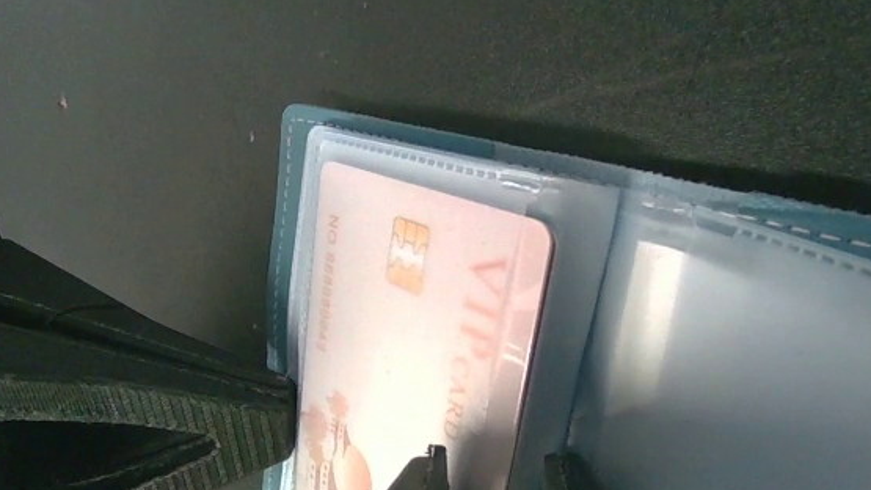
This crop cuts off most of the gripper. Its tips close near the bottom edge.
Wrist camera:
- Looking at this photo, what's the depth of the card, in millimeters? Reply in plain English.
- Its depth is about 95mm.
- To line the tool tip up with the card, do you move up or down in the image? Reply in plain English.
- Head up to aim at the card.
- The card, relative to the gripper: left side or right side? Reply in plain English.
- left
